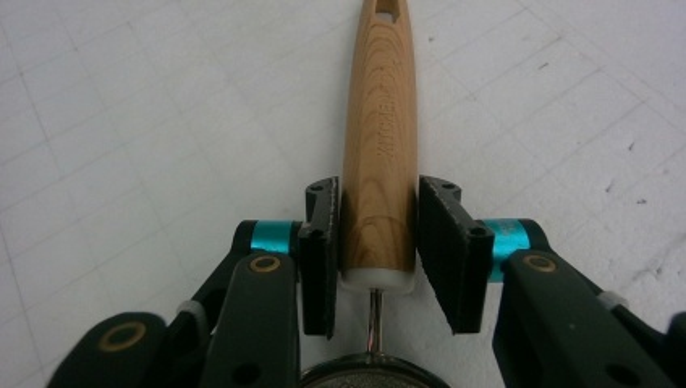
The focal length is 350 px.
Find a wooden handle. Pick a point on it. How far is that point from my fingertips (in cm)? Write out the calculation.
Where the fingertips would meet: pixel (370, 214), depth ≈ 11.2 cm
Wooden handle: pixel (379, 162), depth ≈ 9.3 cm
Forward = object depth - fingertip depth = 9.3 - 11.2 = -1.9 cm
Right of the fingertips ≈ 0.1 cm
Down from the fingertips ≈ -1.5 cm
Distance = √(forward² + right² + down²) = √((-1.9)² + 0.1² + (-1.5)²) = 2.4 cm
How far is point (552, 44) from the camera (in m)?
0.14
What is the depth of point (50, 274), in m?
0.12
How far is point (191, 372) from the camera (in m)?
0.05
